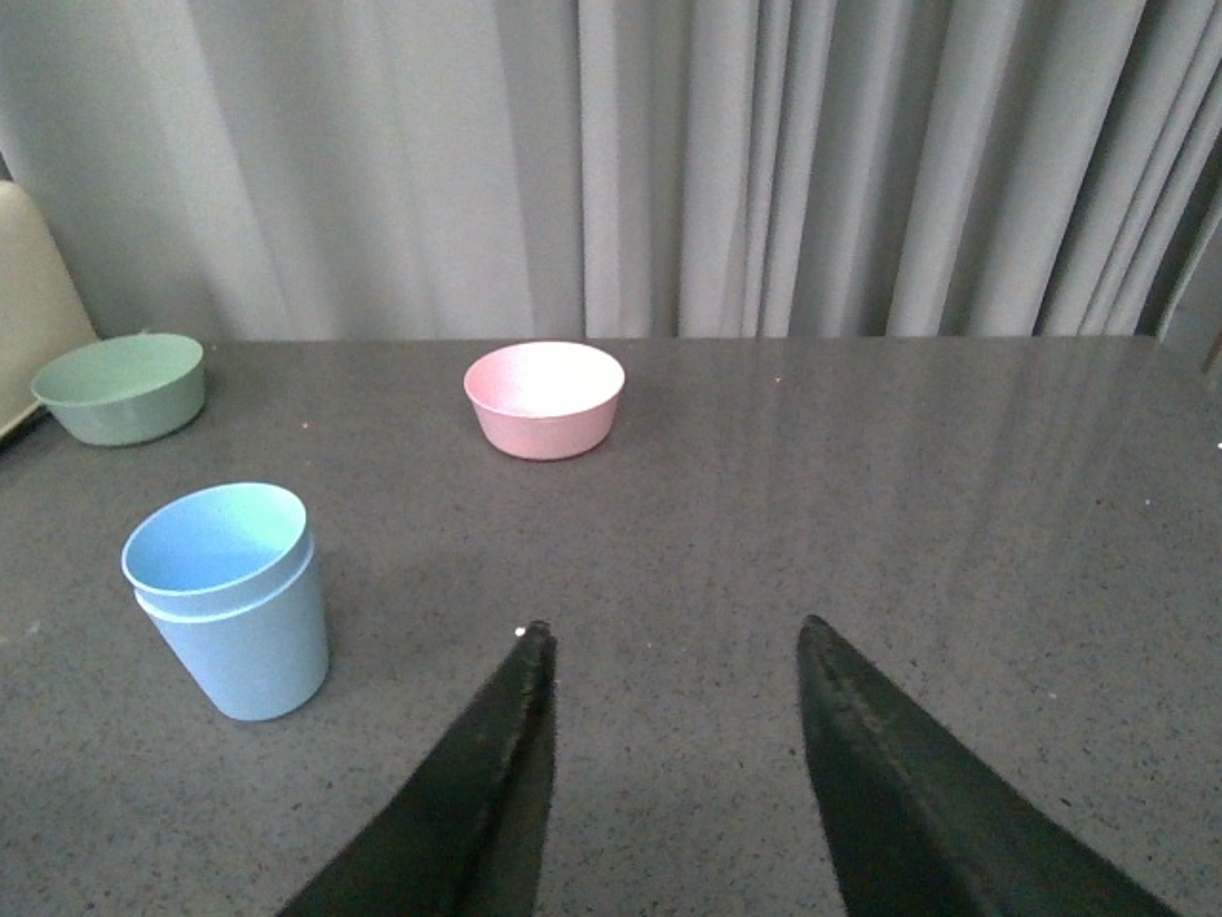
[request] Suppose the arm on whichever side of the frame is closer handles the cup @ (x=222, y=564). Is that the left-side arm?
[reply] Yes.
[request] On a centred gripper, which side is a bumper pad against the cup @ (x=222, y=564) least needed, left or right?
[reply] Right.
